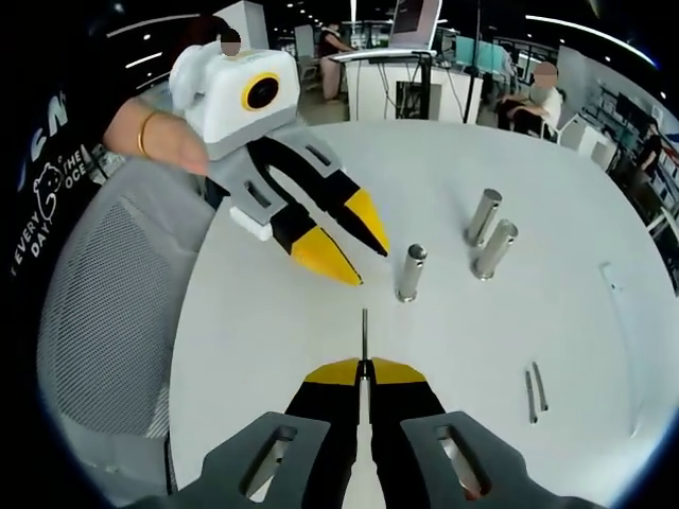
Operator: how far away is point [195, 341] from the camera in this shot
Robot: Approximately 17.5cm
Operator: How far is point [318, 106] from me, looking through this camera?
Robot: Approximately 288.2cm
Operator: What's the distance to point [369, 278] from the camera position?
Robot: Approximately 20.8cm
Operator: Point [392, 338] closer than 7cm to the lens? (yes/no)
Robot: No
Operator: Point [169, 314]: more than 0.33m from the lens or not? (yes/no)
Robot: No
